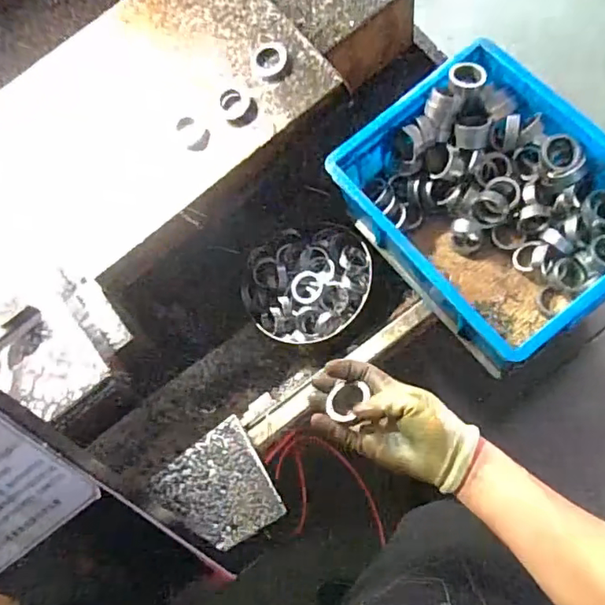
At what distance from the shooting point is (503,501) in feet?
1.392

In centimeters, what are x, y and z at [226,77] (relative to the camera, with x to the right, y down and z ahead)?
(-9.7, -29.1, 73.9)

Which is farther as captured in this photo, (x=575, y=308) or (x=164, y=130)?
(x=164, y=130)

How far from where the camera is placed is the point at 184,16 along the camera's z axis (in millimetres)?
778

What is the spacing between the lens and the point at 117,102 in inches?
30.71

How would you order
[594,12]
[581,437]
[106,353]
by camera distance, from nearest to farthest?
[106,353] → [581,437] → [594,12]

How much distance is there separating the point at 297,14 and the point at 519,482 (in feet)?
2.291

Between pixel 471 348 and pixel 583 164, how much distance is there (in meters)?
0.255

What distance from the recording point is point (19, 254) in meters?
0.686

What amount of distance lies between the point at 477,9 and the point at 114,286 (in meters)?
1.444

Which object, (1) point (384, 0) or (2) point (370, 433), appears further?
(1) point (384, 0)

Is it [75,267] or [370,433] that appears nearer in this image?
[370,433]

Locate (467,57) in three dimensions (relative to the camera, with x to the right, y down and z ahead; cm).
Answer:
(20.9, -30.4, 68.9)

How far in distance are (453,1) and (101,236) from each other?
1.387 metres

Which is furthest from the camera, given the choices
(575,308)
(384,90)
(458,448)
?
(384,90)

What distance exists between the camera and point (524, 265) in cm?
69.2

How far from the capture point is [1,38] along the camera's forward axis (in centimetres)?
110.2

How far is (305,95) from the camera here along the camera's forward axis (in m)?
0.709

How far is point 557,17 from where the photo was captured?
5.170 feet

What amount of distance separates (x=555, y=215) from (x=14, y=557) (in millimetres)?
665

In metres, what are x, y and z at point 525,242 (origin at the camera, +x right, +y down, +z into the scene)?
(0.291, -0.076, 0.689)

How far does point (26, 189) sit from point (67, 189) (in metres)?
0.047

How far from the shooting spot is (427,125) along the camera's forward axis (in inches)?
27.07
